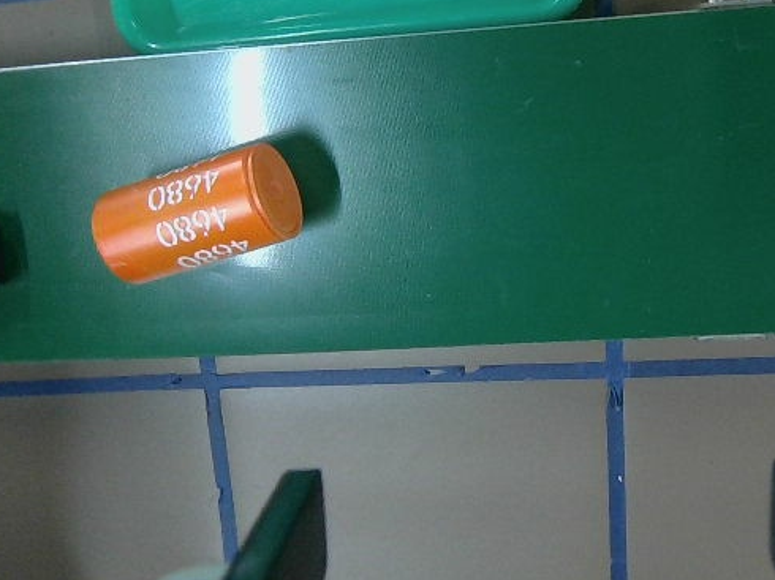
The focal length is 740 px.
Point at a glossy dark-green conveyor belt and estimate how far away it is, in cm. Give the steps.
Pixel: (726, 169)
Opposite edges: (464, 32), (477, 343)
Apparent size = sqrt((477 - 464)**2 + (343 - 32)**2) = 311 px
Actual size ~ 14.6 cm
Distance = focal length * actual size / apparent size = 740 * 14.6 / 311 = 34.7 cm
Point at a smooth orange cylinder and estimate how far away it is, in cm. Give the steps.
Pixel: (230, 204)
Opposite edges: (96, 247), (295, 183)
Apparent size = sqrt((295 - 96)**2 + (247 - 183)**2) = 209 px
Actual size ~ 9.5 cm
Distance = focal length * actual size / apparent size = 740 * 9.5 / 209 = 33.6 cm
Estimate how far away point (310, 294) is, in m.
0.361
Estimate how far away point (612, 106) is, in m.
0.331
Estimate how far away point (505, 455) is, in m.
0.442
